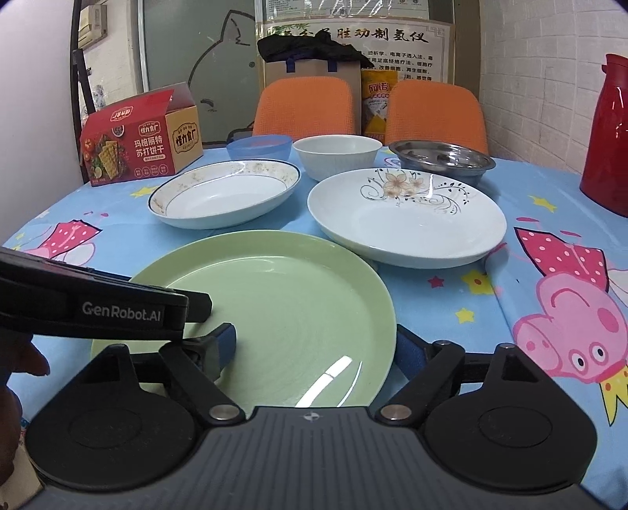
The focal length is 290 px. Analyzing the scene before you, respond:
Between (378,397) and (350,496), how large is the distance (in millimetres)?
92

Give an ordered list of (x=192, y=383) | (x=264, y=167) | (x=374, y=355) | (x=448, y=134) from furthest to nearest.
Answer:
(x=448, y=134), (x=264, y=167), (x=374, y=355), (x=192, y=383)

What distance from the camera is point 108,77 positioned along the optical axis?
4.517ft

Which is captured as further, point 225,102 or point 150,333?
point 225,102

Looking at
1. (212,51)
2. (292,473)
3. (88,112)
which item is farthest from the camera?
(212,51)

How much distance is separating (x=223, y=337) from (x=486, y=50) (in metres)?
1.527

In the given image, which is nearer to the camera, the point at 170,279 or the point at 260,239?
the point at 170,279

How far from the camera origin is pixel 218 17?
3.716 ft

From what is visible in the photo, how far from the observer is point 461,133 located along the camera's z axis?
2.824 ft

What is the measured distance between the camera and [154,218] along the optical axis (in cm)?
31.6

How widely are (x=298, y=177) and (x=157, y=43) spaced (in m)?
1.777

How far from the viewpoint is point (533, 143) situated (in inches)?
28.29

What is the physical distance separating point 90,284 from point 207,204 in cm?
27.9

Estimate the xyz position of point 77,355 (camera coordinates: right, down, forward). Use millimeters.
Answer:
(-164, 69, 145)

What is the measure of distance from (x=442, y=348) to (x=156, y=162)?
20.45 inches

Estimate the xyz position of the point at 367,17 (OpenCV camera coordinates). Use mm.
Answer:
(258, -1136, 1034)

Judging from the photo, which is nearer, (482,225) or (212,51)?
(482,225)

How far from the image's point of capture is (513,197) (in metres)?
0.334

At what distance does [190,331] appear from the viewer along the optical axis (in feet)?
0.560

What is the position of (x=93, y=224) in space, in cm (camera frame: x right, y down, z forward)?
(-30.3, -4.3, 31.9)

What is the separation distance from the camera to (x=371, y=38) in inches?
43.22

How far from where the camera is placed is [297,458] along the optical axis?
4.3 cm

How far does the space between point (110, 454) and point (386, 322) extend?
0.130 m
